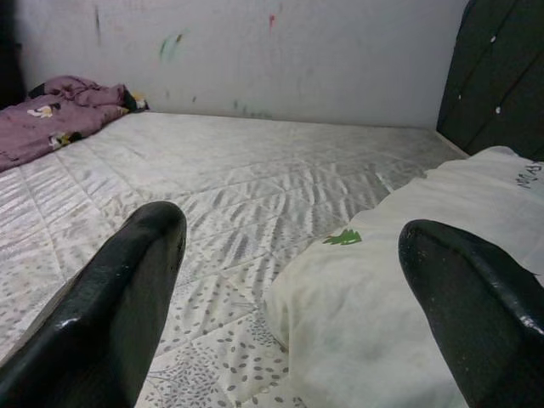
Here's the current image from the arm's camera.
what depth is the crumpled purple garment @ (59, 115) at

124.8 cm

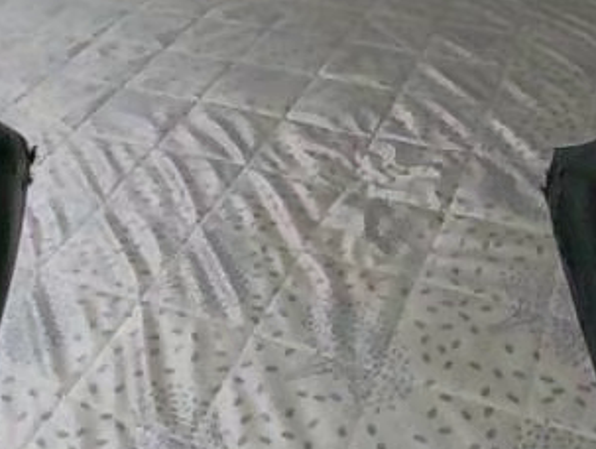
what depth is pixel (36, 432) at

52.4 cm

